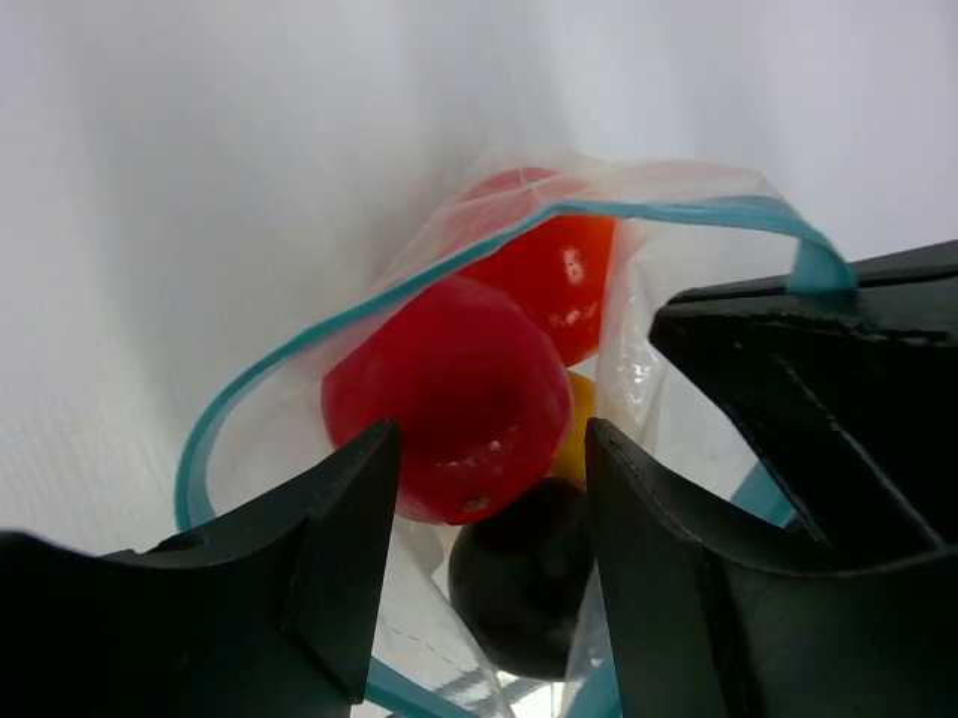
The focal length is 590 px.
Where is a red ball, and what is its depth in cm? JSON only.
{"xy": [470, 380], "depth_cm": 16.3}
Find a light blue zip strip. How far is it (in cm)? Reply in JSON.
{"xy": [819, 269], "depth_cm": 11.3}
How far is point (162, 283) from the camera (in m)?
0.22
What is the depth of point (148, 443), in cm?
21.8
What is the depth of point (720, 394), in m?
0.14
